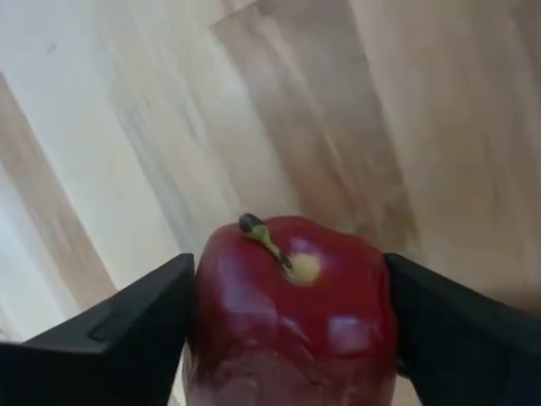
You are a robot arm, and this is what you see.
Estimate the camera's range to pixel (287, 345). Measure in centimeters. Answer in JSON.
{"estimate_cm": 7.5}
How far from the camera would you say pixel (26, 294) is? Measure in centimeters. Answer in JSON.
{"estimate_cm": 17.8}
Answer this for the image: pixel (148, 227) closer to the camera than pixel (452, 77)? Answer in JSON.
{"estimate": false}
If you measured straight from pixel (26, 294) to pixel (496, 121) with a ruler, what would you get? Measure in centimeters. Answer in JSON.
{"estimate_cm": 21.0}
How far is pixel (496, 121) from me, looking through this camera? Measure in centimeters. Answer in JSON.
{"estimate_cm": 9.5}
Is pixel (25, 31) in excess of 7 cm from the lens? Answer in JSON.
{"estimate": true}
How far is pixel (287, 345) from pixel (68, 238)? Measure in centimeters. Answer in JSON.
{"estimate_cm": 12.3}
